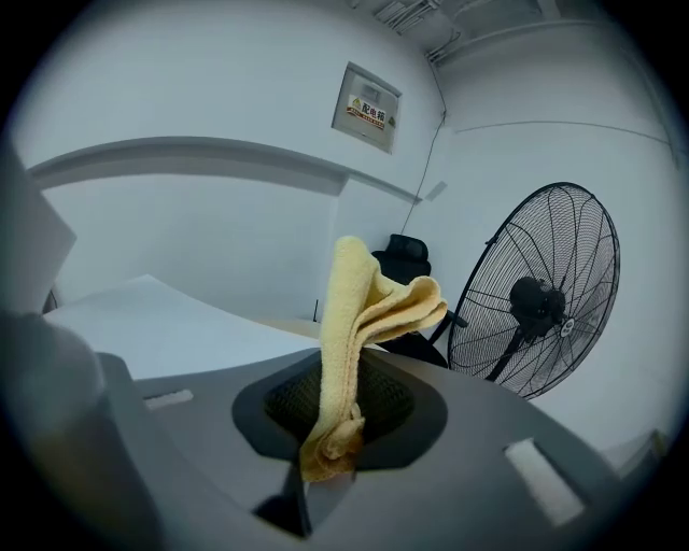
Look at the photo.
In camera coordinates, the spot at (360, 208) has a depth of 40.3 inches.
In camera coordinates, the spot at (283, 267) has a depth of 40.8 inches.
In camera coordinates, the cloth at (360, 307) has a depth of 3.9 inches.
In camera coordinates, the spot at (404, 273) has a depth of 45.4 inches.
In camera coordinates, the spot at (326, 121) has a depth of 27.7 inches.
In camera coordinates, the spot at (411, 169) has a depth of 41.1 inches.
